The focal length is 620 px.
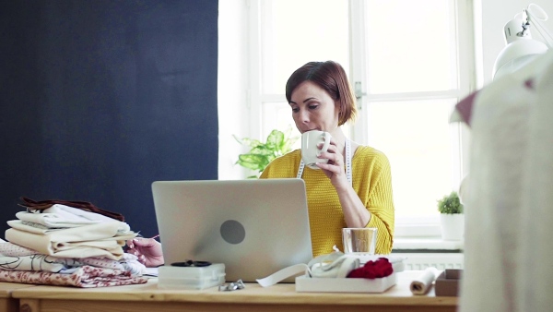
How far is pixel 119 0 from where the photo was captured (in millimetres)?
3441

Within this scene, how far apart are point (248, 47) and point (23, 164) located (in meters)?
1.45

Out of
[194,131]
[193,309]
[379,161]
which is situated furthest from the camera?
[194,131]

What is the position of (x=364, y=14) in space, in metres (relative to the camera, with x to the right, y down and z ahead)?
(0.52, -0.83, 3.65)

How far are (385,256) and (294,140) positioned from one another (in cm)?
200

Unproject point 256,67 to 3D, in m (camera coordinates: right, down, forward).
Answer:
(-0.12, -0.53, 3.74)

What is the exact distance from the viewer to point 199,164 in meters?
3.29

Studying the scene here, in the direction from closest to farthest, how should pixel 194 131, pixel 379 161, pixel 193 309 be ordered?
pixel 193 309 → pixel 379 161 → pixel 194 131

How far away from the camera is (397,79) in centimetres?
363

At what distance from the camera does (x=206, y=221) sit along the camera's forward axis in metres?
1.46

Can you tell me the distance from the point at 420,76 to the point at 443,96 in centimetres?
18

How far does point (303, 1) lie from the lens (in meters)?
3.77

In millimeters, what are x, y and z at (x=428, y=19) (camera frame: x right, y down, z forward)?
(885, -794, 3631)

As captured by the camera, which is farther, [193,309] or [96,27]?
[96,27]

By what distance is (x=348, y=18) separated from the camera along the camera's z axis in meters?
3.67

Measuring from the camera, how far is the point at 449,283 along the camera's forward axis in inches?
46.1

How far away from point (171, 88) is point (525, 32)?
194 centimetres

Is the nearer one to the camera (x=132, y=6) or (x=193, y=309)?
(x=193, y=309)

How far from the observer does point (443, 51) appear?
3590 mm

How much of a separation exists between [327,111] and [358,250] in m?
0.91

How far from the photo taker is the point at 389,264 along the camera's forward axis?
1301 mm

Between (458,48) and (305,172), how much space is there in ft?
5.49
